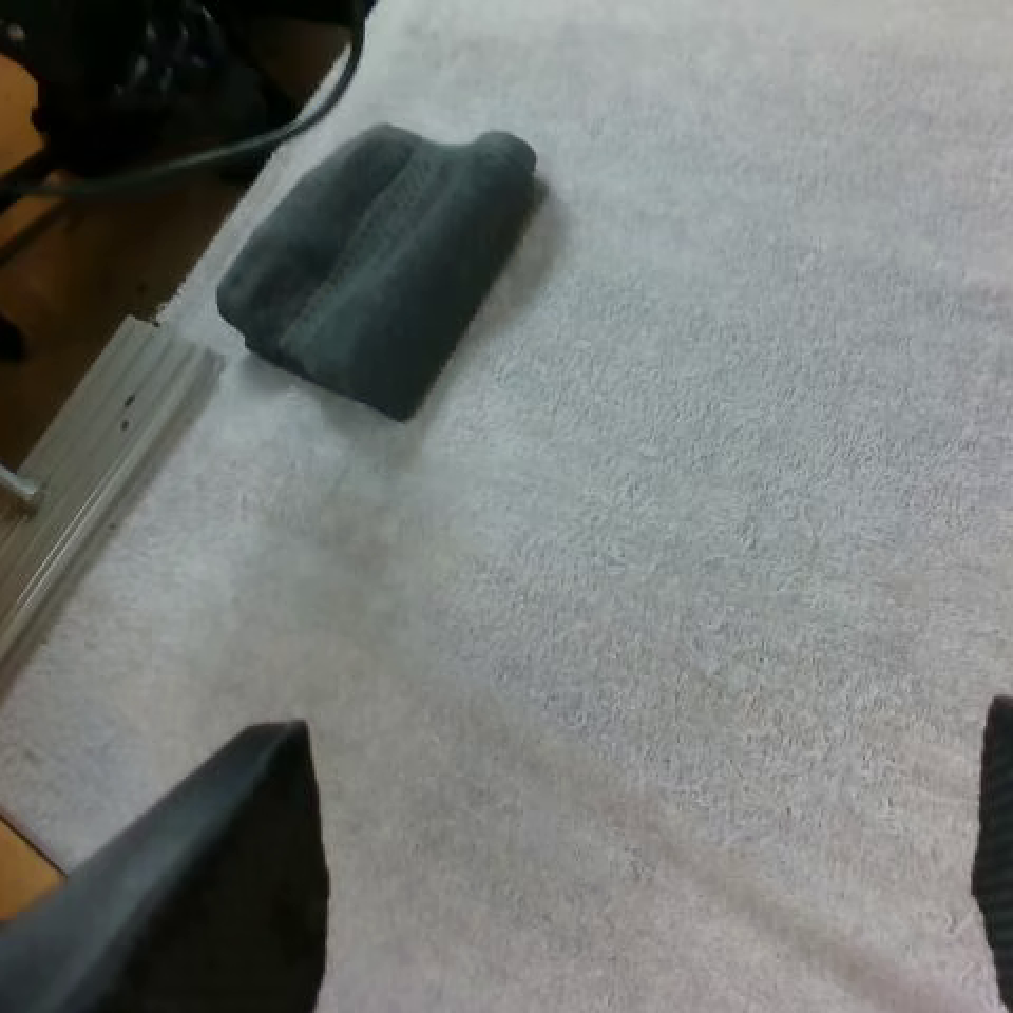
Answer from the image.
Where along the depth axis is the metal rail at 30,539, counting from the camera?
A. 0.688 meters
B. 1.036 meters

A

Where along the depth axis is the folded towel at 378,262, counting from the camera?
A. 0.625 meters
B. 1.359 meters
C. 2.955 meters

A

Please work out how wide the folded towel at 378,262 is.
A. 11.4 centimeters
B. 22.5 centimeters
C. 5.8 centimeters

A

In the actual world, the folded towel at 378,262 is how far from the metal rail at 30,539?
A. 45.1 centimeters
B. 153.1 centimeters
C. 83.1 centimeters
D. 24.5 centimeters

D

